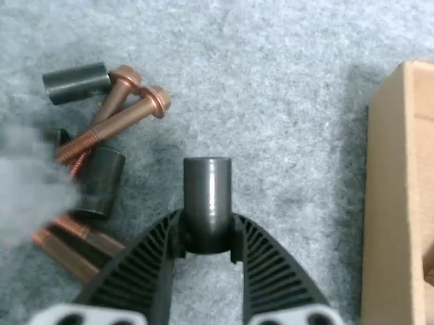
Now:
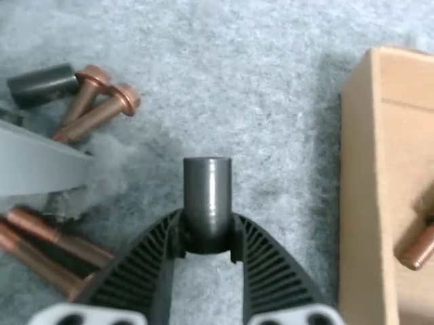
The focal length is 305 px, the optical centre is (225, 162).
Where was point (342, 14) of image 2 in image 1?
[371, 26]
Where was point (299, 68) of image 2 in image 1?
[327, 77]
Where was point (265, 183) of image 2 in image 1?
[290, 191]
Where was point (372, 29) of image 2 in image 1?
[401, 42]
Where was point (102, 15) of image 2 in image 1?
[135, 16]
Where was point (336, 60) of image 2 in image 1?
[365, 72]
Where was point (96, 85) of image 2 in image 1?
[128, 85]
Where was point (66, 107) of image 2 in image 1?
[98, 105]
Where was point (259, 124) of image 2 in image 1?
[286, 132]
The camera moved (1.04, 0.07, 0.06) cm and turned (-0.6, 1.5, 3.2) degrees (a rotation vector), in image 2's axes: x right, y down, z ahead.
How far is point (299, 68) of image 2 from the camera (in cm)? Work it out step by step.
Same point in image 1: (327, 77)
Lens distortion: small
With the camera's turn undone = (327, 77) rotated by (0.6, -1.5, -3.2) degrees = (314, 69)
Shift in x = 314 - 299 = 15 px
Pixels from centre = 314 - 225 = 89 px
Depth = (focal length · move right - pixels from centre · move ahead) / shift = (305 · 1.04 - 89 · 0.06) / 15 = (317.2 - 5.34) / 15 = 311.86 / 15 = 20.8 cm
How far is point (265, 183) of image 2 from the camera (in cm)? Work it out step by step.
Same point in image 1: (290, 191)
Lens distortion: small
With the camera's turn undone = (290, 191) rotated by (0.6, -1.5, -3.2) degrees = (283, 184)
Shift in x = 283 - 265 = 18 px
Pixels from centre = 283 - 225 = 58 px
Depth = (focal length · move right - pixels from centre · move ahead) / shift = (305 · 1.04 - 58 · 0.06) / 18 = (317.2 - 3.48) / 18 = 313.72 / 18 = 17.4 cm
